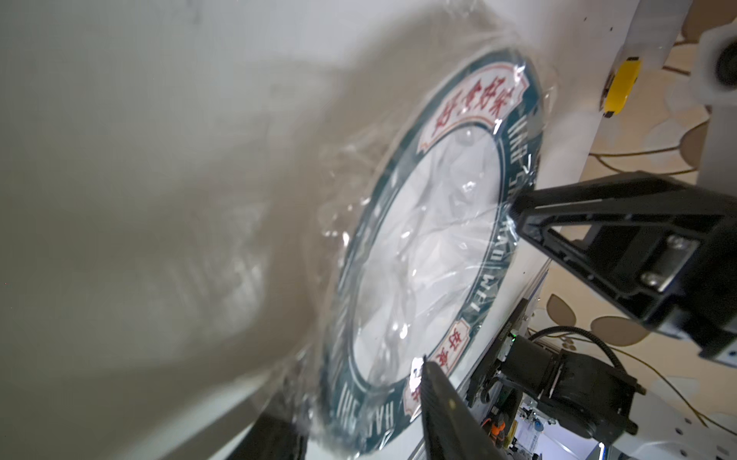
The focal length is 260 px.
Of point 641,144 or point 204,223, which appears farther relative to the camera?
point 641,144

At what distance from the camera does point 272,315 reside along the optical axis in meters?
0.08

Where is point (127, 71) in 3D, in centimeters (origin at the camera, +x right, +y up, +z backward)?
(-3.7, 2.3, -3.9)

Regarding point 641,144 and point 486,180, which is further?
point 641,144

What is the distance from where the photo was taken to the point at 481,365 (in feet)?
1.16

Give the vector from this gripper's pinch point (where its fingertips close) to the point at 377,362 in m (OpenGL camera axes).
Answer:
(0.005, -0.012, -0.033)

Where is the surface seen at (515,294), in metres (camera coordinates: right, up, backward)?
(0.217, -0.091, -0.378)

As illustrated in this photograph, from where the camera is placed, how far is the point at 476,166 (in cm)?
12.1

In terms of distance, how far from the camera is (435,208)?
0.11m

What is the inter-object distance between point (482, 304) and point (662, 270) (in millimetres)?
108

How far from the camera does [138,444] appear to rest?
0.06 metres

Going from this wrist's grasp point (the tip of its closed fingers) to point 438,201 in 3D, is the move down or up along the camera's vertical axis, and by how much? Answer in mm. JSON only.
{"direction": "up", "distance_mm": 61}

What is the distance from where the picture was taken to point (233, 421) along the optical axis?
8.2cm

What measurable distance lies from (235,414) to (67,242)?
0.219ft

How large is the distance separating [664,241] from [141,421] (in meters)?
0.24

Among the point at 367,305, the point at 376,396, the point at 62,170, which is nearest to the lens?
the point at 62,170

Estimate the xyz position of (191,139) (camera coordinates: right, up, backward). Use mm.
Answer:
(-32, 15, -47)

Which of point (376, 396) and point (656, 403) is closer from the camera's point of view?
point (376, 396)

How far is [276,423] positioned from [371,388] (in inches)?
2.98

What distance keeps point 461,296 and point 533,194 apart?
3.34 inches

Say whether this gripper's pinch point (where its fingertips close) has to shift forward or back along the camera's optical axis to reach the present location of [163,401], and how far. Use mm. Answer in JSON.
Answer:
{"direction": "back", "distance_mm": 31}

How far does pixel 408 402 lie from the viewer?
0.557ft

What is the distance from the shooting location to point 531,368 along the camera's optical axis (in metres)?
0.37

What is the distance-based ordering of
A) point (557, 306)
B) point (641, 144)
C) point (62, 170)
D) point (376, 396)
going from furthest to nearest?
1. point (557, 306)
2. point (641, 144)
3. point (376, 396)
4. point (62, 170)

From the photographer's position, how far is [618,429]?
29.5 centimetres

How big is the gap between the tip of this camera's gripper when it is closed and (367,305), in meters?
0.02

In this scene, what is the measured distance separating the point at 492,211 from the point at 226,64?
15.8 cm
